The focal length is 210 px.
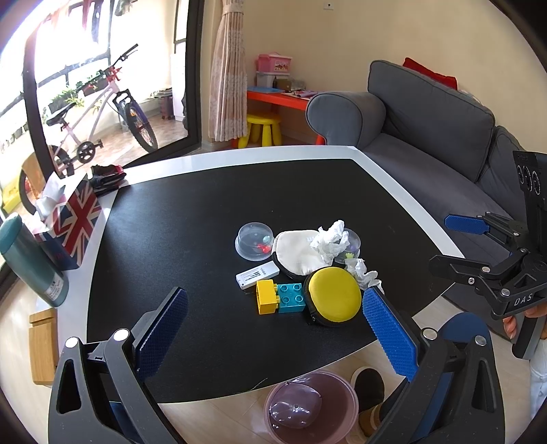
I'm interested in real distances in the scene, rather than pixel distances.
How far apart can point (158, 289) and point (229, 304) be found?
0.333ft

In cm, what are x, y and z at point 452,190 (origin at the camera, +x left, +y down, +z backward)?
(-69.5, -16.3, -59.5)

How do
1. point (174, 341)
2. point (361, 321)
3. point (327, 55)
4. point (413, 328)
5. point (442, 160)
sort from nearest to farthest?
point (413, 328) → point (174, 341) → point (361, 321) → point (442, 160) → point (327, 55)

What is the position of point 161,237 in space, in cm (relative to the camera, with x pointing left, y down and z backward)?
(18.6, 0.9, -30.9)

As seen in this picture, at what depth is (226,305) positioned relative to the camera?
0.246m

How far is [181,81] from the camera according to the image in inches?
42.02

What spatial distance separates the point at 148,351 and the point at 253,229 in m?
0.249

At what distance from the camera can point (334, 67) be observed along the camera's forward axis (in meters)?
1.132

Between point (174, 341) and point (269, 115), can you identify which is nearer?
point (174, 341)

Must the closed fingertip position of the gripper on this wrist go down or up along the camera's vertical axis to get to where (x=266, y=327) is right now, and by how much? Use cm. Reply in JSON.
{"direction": "down", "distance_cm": 7.8}

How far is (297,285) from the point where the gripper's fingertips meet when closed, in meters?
0.125

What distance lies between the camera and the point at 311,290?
230mm

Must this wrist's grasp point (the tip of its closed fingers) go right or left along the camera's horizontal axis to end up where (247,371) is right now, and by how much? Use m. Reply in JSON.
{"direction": "left", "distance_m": 0.031}

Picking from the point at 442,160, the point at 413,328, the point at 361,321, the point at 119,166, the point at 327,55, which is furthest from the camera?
the point at 327,55

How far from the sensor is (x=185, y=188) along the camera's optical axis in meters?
0.405

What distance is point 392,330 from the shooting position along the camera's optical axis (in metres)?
0.074

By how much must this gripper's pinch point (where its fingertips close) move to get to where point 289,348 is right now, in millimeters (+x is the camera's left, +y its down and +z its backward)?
(-16, 98, -84)

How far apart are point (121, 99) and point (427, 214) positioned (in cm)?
182.4

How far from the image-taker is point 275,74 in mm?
1237

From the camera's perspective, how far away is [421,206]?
0.450m

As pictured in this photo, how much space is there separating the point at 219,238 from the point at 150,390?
244mm

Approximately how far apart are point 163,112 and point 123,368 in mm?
2751

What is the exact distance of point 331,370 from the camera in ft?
1.814

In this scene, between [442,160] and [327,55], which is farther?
[327,55]

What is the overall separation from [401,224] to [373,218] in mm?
71

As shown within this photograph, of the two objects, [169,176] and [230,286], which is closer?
[230,286]

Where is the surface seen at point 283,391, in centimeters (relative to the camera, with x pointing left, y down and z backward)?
(-2.2, 47.2, -49.0)
